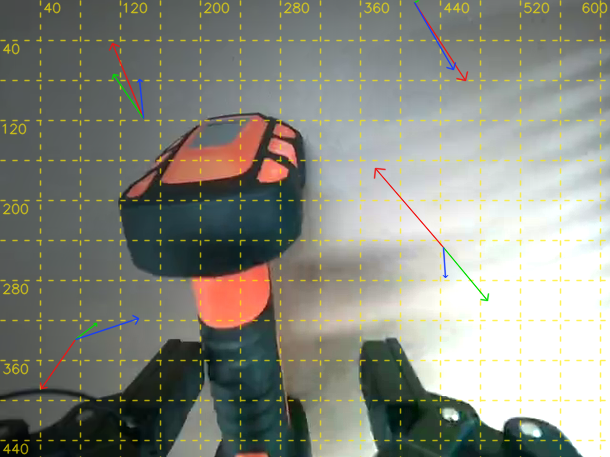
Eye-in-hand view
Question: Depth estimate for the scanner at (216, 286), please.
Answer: 13.9 cm.

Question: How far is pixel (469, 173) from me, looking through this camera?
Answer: 21.0 cm.

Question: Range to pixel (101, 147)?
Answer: 20.8 cm.

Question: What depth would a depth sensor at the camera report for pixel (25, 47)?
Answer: 20.2 cm.

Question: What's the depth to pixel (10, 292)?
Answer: 21.9 cm.

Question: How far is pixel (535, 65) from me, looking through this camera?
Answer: 20.2 cm.

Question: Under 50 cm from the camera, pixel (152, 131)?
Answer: Yes.

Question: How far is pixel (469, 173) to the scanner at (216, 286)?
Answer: 15.5 cm.

